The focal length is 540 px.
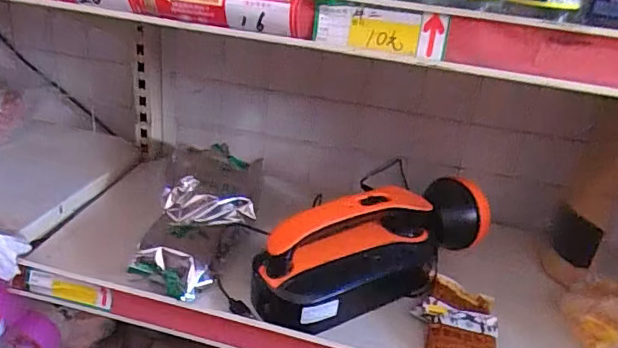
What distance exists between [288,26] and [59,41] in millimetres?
548

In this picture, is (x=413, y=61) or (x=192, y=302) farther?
(x=192, y=302)

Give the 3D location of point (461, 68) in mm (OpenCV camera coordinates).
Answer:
(97, -67, 342)

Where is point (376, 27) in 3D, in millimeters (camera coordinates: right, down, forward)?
(45, -98, 359)

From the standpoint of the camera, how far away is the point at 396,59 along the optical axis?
0.36 meters

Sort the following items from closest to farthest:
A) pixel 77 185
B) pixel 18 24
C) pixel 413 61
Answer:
pixel 413 61 < pixel 77 185 < pixel 18 24

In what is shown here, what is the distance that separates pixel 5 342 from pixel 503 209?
639mm

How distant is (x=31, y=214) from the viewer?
61.8cm

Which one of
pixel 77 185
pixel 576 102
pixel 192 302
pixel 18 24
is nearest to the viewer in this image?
pixel 192 302

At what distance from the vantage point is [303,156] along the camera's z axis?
2.698 ft

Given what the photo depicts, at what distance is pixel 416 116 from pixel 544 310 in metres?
0.28

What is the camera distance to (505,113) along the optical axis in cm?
65.7

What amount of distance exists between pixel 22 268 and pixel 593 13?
0.56 metres

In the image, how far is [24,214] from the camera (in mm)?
614

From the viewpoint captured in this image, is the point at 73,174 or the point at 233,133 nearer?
the point at 73,174

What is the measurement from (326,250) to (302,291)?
0.05m

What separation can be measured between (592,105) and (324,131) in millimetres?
326

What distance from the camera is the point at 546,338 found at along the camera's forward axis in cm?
54.1

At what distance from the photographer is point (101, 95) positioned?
805mm

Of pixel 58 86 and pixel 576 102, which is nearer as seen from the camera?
pixel 576 102

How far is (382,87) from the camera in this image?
663mm

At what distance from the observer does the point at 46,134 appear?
789 mm

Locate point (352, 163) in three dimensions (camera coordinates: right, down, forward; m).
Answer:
(0.066, -0.016, 0.821)
